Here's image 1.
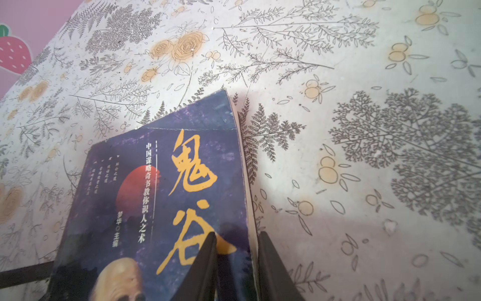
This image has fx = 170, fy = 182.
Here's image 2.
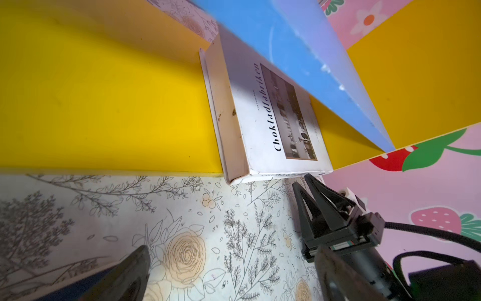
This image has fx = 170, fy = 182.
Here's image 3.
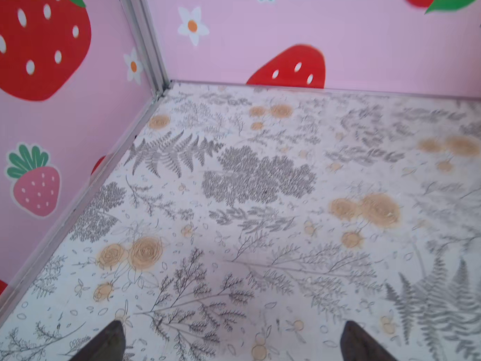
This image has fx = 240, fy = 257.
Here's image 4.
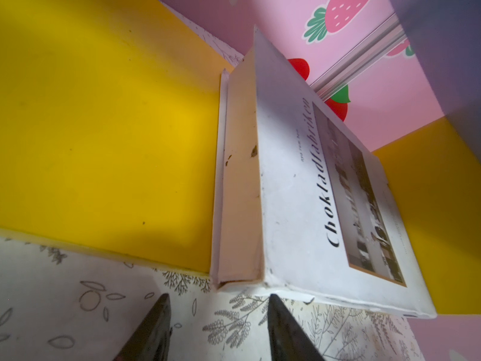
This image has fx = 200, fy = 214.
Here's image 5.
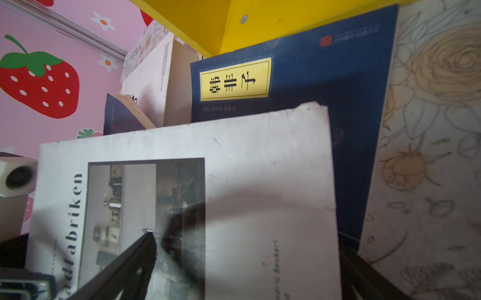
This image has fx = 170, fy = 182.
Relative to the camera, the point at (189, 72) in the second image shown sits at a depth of 20.8 centimeters.
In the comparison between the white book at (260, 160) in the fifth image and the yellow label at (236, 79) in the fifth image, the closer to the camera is the white book.
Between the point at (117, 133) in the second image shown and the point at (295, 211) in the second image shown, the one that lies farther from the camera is the point at (295, 211) in the second image shown.
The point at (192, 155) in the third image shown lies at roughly 36.7 centimeters from the camera.
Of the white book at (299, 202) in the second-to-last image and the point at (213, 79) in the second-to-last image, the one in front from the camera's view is the white book at (299, 202) in the second-to-last image.
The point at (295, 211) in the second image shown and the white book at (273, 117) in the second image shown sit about 15.3 centimeters from each other.
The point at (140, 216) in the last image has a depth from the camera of 11.7 centimeters.
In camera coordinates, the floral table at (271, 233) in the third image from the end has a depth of 27.1 centimeters.
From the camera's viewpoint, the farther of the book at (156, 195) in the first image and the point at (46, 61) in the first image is the point at (46, 61) in the first image.
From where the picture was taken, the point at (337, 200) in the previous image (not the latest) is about 16.1 centimeters away.
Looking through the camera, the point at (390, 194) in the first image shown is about 9.3 centimeters away.
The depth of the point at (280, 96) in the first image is 13.7 centimeters.
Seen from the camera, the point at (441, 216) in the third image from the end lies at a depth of 27.3 centimeters.
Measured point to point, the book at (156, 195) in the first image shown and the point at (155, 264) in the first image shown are 3.9 centimeters apart.
